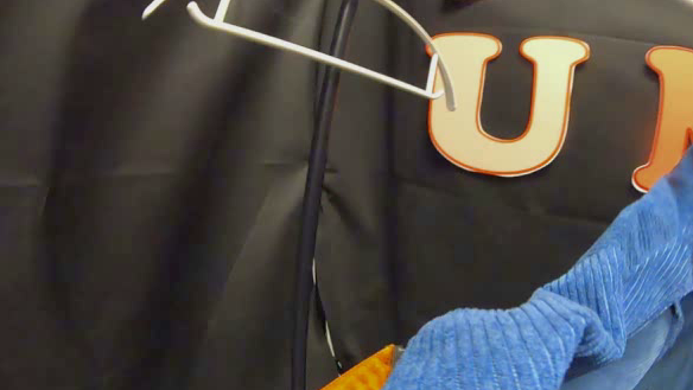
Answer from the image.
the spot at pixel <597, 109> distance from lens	0.540 m
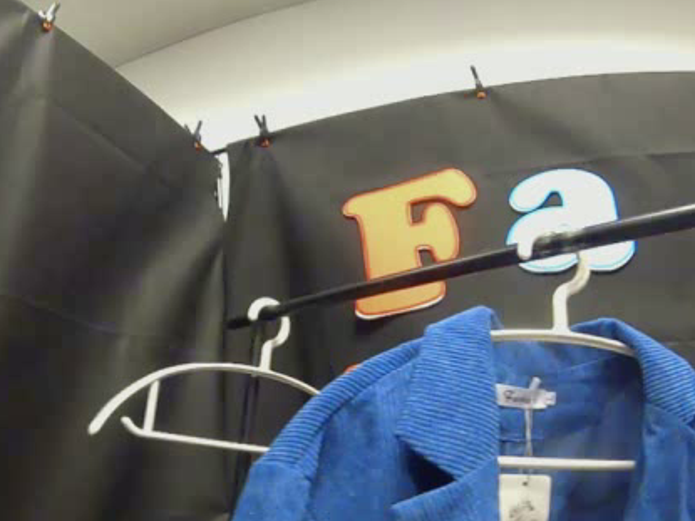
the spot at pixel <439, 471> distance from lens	0.313 m
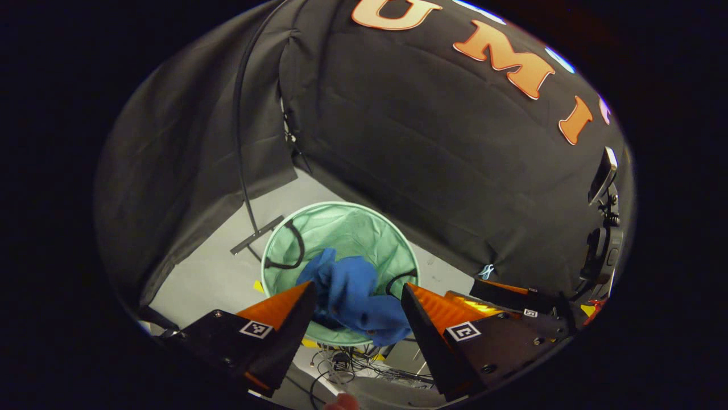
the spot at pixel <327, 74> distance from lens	0.552 m
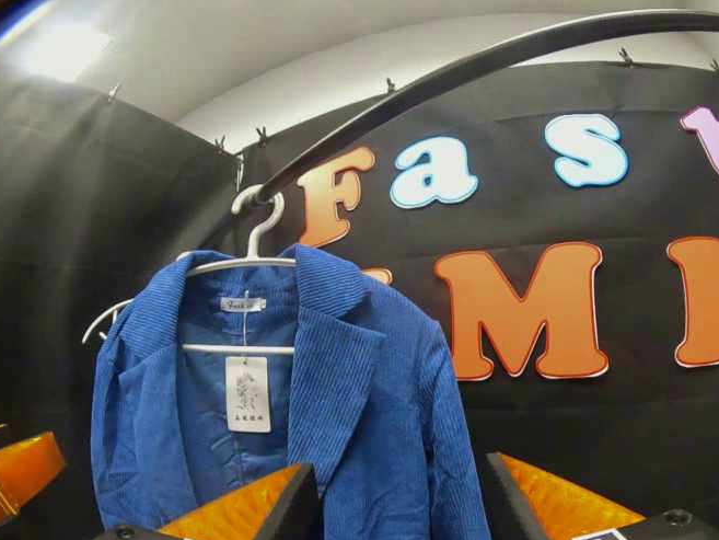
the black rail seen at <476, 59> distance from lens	0.173 m
